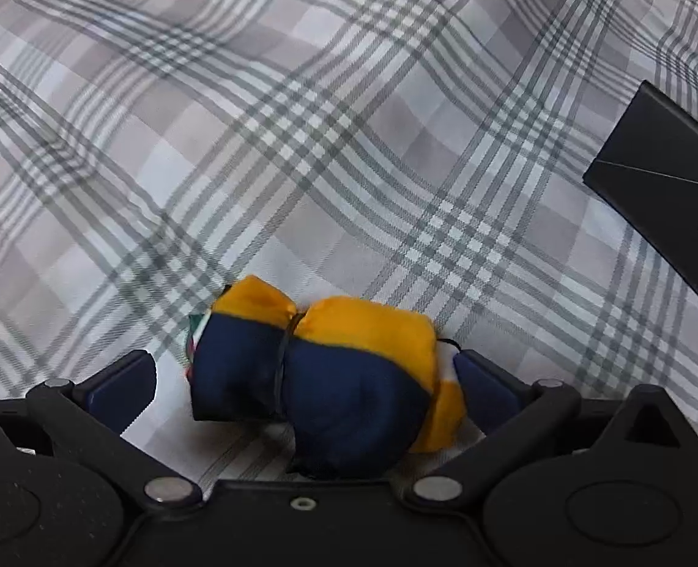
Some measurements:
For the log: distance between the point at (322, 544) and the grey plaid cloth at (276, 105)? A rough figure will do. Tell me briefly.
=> Straight line: 19 cm.
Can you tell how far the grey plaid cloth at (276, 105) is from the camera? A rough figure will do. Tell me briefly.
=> Its depth is about 20 cm.
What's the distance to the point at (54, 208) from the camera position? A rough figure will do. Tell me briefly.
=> Around 18 cm.
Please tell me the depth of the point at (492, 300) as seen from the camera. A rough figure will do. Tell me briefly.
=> The point at (492, 300) sits about 19 cm away.
